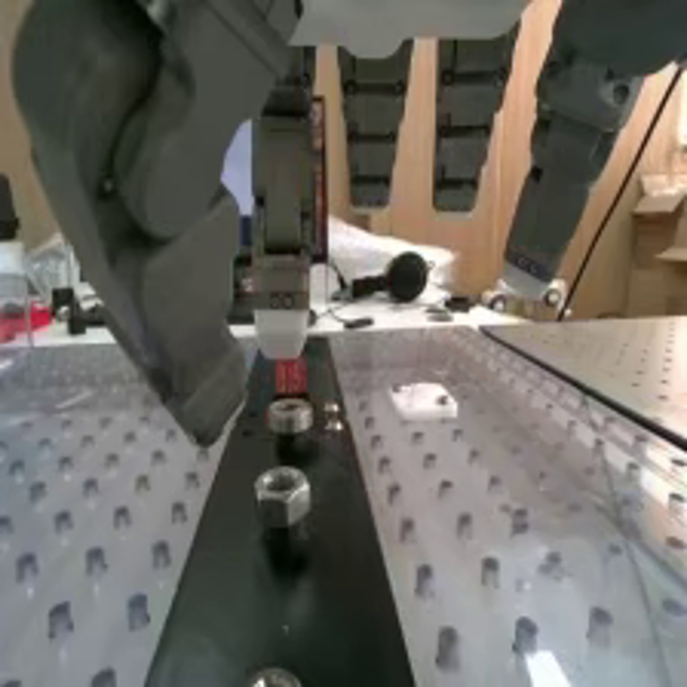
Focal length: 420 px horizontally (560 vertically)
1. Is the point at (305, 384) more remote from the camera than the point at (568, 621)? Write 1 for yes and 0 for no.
1
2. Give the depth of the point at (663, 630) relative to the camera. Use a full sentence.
The estimated depth of the point at (663, 630) from the camera is 12.7 centimeters.
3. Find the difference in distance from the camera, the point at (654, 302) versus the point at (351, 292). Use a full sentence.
The range offset of the point at (654, 302) beyond the point at (351, 292) is 164.6 centimeters.
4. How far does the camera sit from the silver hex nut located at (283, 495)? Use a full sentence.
Measured from the camera, the silver hex nut located at (283, 495) is 14.6 centimeters away.
